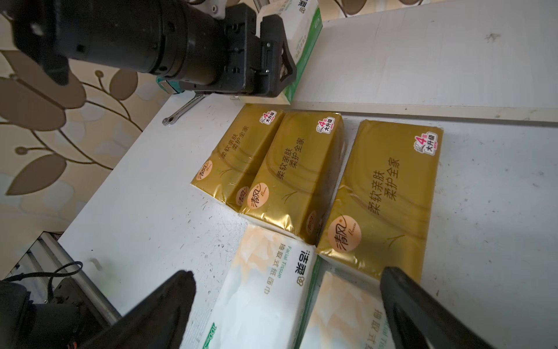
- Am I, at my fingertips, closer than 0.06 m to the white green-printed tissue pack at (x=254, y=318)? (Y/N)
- N
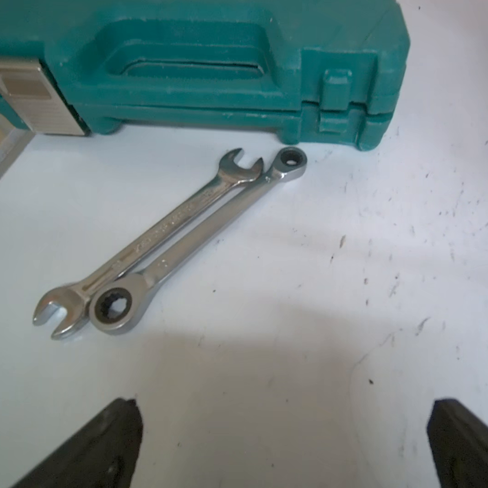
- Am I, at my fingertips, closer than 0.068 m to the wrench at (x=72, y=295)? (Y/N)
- N
